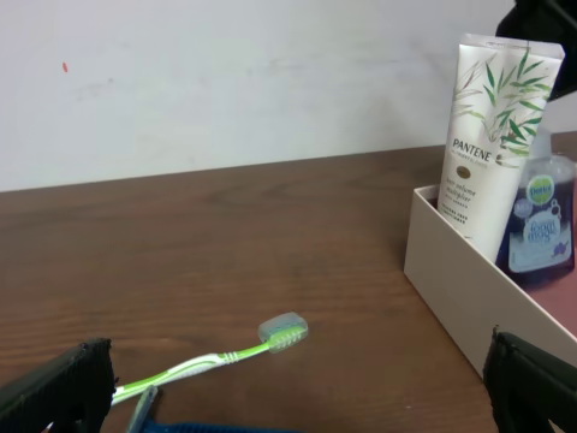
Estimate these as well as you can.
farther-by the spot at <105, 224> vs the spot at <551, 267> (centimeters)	16.7
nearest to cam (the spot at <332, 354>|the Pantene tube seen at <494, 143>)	Pantene tube seen at <494, 143>
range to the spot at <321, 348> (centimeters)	31.1
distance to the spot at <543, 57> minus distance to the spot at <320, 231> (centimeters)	-23.3
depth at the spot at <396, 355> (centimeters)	30.1
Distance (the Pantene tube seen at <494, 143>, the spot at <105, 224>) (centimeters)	44.2
